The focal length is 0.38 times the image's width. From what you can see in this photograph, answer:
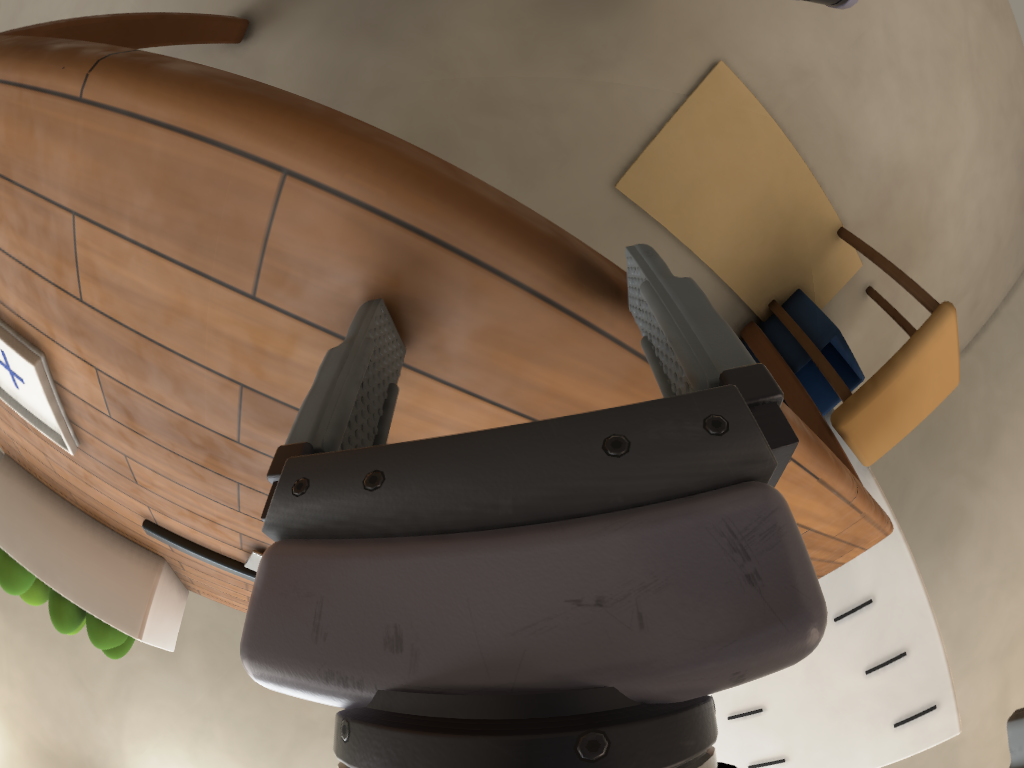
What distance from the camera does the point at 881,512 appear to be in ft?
1.390

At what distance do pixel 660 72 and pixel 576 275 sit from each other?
78.9 centimetres

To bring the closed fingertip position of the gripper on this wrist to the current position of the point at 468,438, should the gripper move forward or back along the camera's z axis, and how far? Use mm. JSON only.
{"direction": "back", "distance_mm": 80}

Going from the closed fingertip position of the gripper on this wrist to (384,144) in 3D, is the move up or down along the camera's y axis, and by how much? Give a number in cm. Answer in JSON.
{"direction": "up", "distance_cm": 5.4}

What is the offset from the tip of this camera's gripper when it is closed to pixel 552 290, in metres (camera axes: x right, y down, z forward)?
(0.017, -0.003, -0.002)

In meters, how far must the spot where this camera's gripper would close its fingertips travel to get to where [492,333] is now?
0.017

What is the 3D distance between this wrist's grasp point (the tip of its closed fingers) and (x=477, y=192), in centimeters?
4.3

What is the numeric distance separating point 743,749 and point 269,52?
2.235m

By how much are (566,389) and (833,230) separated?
3.769 ft

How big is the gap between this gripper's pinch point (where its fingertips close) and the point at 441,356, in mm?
40

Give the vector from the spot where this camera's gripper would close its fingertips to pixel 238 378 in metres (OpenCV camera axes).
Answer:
(-0.143, 0.030, 0.022)

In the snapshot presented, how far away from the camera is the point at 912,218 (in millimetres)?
712

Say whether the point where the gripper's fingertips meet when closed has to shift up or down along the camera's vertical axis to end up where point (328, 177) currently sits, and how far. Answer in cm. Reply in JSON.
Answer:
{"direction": "up", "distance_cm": 3.8}

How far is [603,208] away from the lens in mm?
805

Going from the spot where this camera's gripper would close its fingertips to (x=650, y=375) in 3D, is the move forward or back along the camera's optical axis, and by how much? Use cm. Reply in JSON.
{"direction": "forward", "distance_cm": 2.9}

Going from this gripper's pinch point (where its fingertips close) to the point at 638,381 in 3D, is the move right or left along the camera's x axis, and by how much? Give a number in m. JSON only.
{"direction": "right", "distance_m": 0.063}

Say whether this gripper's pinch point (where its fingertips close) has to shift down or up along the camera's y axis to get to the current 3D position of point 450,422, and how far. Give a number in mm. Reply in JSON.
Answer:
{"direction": "down", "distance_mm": 53}

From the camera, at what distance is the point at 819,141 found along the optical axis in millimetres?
630

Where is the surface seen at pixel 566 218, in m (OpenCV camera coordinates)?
(0.123, -0.373, 0.822)

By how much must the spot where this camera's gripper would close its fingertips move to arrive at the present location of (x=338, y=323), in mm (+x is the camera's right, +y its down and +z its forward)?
(-72, 7, 4)
